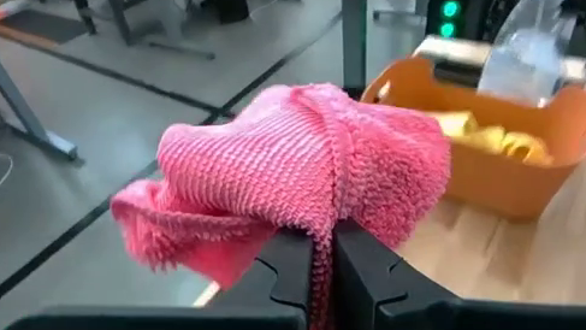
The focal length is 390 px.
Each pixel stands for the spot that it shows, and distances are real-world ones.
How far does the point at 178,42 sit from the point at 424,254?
3034 mm

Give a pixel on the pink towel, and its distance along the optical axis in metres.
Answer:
[293, 178], 0.098 metres

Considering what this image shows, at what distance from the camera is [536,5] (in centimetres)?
55.5

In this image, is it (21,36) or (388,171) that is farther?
(21,36)

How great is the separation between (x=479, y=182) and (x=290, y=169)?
0.459m

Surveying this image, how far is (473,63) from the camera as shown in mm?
789

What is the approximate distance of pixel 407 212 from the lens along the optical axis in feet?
0.385

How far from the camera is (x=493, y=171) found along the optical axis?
46.7 cm

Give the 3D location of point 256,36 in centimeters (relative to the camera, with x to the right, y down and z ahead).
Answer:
(-29.3, -103.0, 312.0)

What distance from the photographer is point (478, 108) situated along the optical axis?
2.026 feet

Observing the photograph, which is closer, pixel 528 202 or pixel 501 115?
pixel 528 202

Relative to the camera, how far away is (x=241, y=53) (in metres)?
2.932

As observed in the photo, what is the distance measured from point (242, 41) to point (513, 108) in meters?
2.766

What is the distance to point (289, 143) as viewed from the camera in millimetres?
105

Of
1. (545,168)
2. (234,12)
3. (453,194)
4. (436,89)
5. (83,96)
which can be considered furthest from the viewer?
(234,12)

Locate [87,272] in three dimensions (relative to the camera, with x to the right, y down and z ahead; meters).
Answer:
(-0.871, 0.455, 1.617)

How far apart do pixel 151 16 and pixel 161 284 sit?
9.798 ft

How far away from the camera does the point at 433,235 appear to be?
1.705 feet
